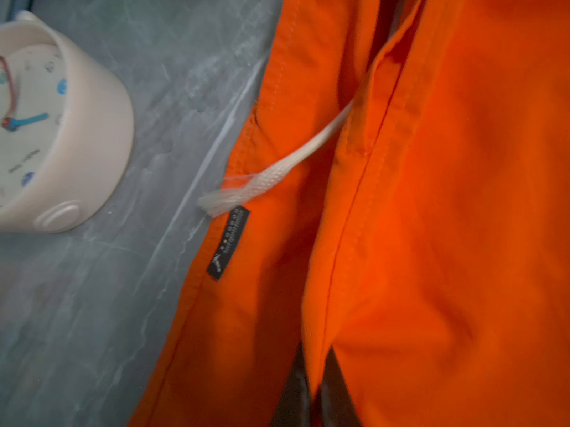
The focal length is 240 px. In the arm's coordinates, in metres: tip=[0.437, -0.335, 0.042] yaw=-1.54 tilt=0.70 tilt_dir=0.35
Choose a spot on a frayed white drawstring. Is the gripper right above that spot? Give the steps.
Frayed white drawstring: pixel (284, 173)
Spot straight below the gripper: (323, 341)
Error right in the image ~ -0.019 m
Error up in the image ~ 0.077 m
Image right, in the arm's axes = (cos(yaw), sin(yaw)) = (cos(-1.54), sin(-1.54)) = (0.031, -1.000)
Image up, in the arm's axes = (-sin(yaw), cos(yaw)) = (1.000, 0.031)
Move = error right * image right + error up * image up = -0.019 * (0.031, -1.000) + 0.077 * (1.000, 0.031) = (0.076, 0.021) m
Goal = tip + move = (0.437, -0.335) + (0.076, 0.021) = (0.513, -0.314) m
Length of the move = sqrt(0.076**2 + 0.021**2) = 0.079 m
Lined up (within 0.02 m)? 0.079 >= 0.02, so no
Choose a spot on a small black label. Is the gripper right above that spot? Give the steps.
Small black label: pixel (228, 242)
Spot straight below the gripper: (323, 341)
Error right in the image ~ -0.053 m
Error up in the image ~ 0.045 m
Image right, in the arm's axes = (cos(yaw), sin(yaw)) = (cos(-1.54), sin(-1.54)) = (0.031, -1.000)
Image up, in the arm's axes = (-sin(yaw), cos(yaw)) = (1.000, 0.031)
Move = error right * image right + error up * image up = -0.053 * (0.031, -1.000) + 0.045 * (1.000, 0.031) = (0.043, 0.054) m
Goal = tip + move = (0.437, -0.335) + (0.043, 0.054) = (0.480, -0.281) m
Length of the move = sqrt(0.043**2 + 0.054**2) = 0.069 m
Lined up (within 0.02 m)? 0.069 >= 0.02, so no
